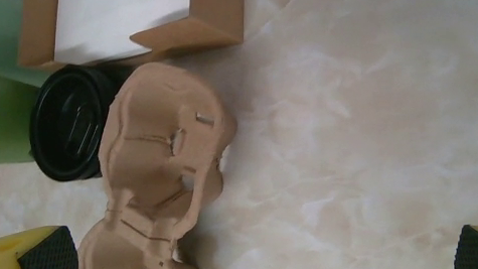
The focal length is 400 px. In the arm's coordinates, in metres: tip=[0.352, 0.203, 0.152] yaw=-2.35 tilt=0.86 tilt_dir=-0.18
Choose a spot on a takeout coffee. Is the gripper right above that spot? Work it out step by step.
Takeout coffee: pixel (68, 122)
Where the gripper would land: (414, 211)
Gap right in the image ≈ -0.256 m
Gap up in the image ≈ 0.067 m
Image right, in the arm's axes = (cos(yaw), sin(yaw)) = (cos(-2.35), sin(-2.35)) = (-0.703, -0.711)
Image up, in the arm's axes = (-sin(yaw), cos(yaw)) = (0.711, -0.703)
Move = gap right × image right + gap up × image up = -0.256 × (-0.703, -0.711) + 0.067 × (0.711, -0.703) = (0.228, 0.135) m
Target = tip + move = (0.352, 0.203) + (0.228, 0.135) = (0.580, 0.338) m
Distance to move = √(0.228² + 0.135²) = 0.265 m
Lined up (within 0.02 m)? 0.265 ≥ 0.02, so no
